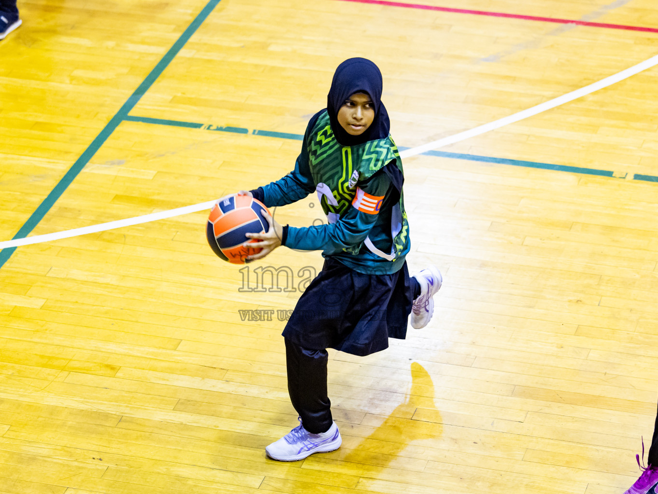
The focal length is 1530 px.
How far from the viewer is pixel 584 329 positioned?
7.67 m

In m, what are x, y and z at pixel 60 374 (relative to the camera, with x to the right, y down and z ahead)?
(-1.29, 0.61, 7.33)

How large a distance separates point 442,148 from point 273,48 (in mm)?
2585

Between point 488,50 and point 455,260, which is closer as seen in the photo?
point 455,260

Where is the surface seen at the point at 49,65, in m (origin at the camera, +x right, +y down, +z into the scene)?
(-2.18, -1.41, 11.92)

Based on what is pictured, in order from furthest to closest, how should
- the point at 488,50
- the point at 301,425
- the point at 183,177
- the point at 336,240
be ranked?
the point at 488,50, the point at 183,177, the point at 301,425, the point at 336,240

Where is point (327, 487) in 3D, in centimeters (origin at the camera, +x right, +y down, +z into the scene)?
(-1, 100, 635)

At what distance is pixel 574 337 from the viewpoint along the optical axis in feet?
24.9

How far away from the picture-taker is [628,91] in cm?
1099

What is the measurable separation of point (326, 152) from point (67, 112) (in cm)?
561

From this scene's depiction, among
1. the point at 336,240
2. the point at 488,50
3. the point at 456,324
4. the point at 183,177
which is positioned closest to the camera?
the point at 336,240

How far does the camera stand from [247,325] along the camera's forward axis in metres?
7.83

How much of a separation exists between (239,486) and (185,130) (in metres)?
4.55

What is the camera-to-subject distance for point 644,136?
10.2 metres

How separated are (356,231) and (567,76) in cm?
611

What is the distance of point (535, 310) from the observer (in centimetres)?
788

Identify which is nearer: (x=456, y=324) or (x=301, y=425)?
(x=301, y=425)

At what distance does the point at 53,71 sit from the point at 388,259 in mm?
6375

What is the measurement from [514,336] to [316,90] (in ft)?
13.3

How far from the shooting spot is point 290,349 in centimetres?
603

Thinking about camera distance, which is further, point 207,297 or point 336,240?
point 207,297

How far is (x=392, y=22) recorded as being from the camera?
12748mm

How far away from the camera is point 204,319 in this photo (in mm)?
7884
